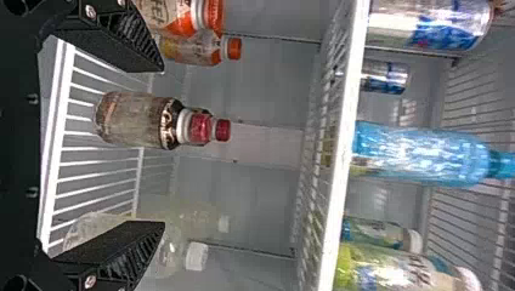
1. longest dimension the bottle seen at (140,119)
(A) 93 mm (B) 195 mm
(B)
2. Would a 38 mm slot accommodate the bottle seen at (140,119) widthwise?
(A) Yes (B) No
(B)
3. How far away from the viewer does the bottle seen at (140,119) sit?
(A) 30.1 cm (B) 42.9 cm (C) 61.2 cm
(A)
